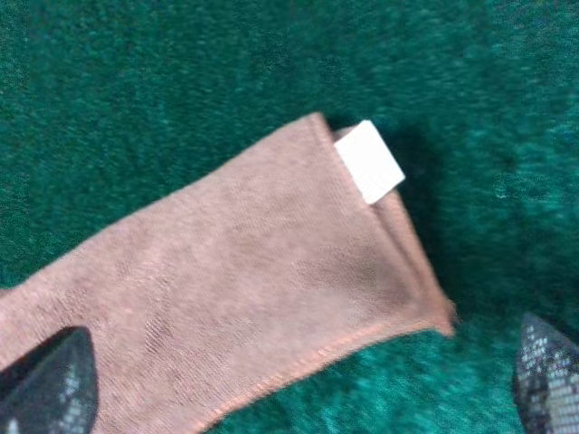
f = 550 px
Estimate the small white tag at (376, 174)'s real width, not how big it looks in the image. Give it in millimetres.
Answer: 16 millimetres.
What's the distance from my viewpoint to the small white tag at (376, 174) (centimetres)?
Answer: 20.2 centimetres.
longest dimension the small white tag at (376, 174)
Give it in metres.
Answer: 0.027 metres.
